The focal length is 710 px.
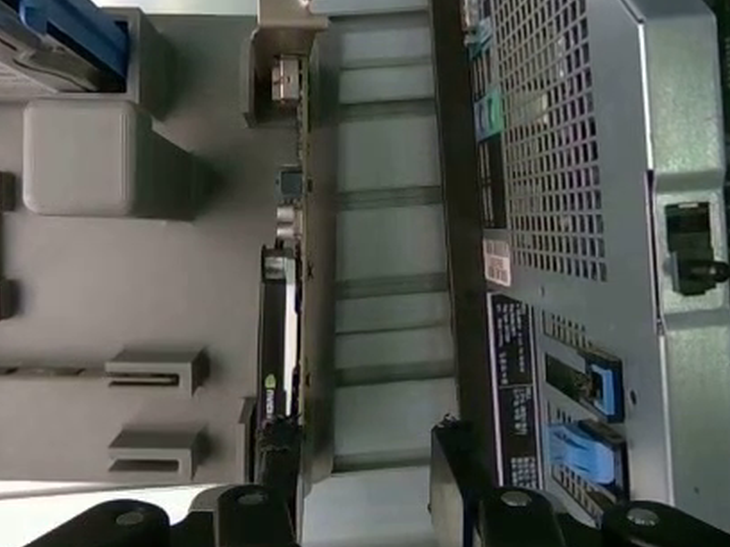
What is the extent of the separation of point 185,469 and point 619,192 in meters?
0.208

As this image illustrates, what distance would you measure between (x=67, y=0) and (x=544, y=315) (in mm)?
177

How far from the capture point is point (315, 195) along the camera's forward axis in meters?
0.311

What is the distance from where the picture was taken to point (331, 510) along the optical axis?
12.90 inches

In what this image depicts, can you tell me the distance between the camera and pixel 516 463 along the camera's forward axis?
0.313 metres

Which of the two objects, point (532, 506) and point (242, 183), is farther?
point (242, 183)

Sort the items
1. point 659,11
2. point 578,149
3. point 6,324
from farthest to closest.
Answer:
point 6,324 > point 578,149 > point 659,11

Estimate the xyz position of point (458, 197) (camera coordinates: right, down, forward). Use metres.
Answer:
(0.040, -0.033, 0.302)

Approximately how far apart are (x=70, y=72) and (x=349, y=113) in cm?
12.4

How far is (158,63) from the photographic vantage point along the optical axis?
0.284m

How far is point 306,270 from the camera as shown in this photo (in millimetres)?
244

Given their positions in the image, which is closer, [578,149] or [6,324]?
[578,149]

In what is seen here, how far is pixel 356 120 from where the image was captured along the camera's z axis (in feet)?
1.032

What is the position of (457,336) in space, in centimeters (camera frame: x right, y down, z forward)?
(3.9, 2.7, 30.8)

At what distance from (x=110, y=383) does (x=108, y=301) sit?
40mm

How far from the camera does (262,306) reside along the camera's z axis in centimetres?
23.9

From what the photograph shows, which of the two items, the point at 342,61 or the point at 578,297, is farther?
the point at 342,61

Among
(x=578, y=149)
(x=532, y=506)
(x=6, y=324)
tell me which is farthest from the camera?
(x=6, y=324)

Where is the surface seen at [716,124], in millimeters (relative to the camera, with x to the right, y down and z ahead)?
(75, -32, 152)

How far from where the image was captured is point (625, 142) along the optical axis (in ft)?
0.531

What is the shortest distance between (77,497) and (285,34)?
9.35 inches

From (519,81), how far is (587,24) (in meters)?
0.061

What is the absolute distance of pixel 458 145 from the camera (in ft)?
0.984
